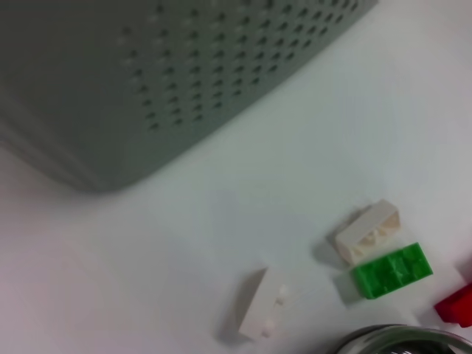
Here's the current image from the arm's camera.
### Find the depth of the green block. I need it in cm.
21.2 cm

